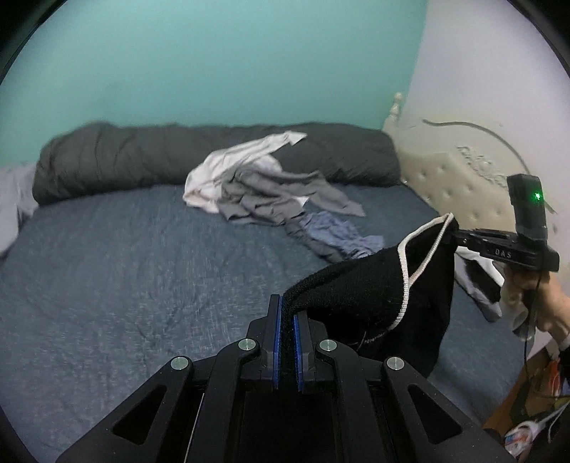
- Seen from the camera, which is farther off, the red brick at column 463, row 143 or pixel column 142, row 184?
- I can't find the red brick in this picture.
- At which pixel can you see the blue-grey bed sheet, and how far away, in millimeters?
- column 142, row 270, 450 millimetres
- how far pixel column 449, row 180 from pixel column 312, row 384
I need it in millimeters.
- About 1248 millimetres apart.
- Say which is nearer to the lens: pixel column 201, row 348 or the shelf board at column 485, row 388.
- This photo doesn't show any shelf board.
